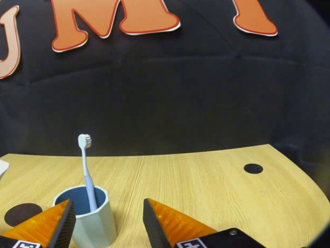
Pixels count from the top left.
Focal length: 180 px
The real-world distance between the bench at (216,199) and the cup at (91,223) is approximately 23.2 cm.
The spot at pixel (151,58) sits 40.1 cm from the camera.
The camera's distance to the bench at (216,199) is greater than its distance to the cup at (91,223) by 13.7 cm.
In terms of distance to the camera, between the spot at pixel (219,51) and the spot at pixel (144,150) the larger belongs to the spot at pixel (144,150).
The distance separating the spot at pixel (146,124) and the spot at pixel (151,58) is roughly 20.4 cm.
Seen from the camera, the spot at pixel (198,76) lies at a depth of 42.2 cm.
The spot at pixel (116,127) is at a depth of 47.9 cm.
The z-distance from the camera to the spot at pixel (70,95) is 43.6 cm.
